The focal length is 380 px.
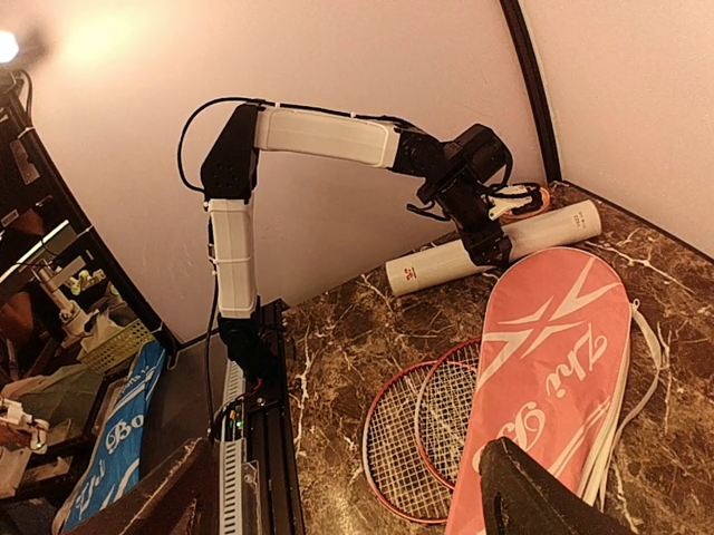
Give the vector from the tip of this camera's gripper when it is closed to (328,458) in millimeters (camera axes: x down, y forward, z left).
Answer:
(203, 375, 25)

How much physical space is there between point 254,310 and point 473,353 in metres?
0.331

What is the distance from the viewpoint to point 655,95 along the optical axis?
0.430m

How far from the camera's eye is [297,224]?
2.595ft

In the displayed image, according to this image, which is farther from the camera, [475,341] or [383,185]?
[383,185]

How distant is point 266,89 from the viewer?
0.657 meters

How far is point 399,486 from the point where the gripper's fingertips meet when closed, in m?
0.369

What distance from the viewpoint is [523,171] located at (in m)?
0.843

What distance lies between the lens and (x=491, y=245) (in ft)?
1.827

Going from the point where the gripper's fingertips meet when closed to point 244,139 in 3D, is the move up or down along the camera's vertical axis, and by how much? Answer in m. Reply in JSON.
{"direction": "up", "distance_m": 0.205}

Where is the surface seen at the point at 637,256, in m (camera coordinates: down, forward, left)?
(-0.019, 0.504, -0.478)

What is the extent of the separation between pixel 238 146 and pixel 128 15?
1.451 ft

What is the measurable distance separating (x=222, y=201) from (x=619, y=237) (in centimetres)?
65.0

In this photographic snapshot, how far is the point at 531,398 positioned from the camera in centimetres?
40.4

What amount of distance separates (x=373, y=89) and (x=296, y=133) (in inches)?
13.40

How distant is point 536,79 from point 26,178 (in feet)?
3.906

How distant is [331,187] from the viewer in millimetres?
771

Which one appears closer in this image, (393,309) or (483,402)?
(483,402)

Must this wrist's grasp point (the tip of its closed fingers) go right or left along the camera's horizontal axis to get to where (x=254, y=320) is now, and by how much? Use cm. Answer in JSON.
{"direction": "left", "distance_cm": 14.5}

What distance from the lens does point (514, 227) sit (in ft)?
1.990

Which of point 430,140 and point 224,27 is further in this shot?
point 224,27

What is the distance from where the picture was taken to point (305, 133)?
441 mm

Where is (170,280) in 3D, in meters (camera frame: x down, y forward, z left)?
(0.027, 0.786, 0.391)

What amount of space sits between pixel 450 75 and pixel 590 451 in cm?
71.6

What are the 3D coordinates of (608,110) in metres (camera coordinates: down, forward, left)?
(-0.296, 0.561, -0.492)

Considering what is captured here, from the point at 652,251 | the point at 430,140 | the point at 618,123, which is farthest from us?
the point at 618,123

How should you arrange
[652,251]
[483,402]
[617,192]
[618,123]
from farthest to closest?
[617,192] > [618,123] > [652,251] > [483,402]
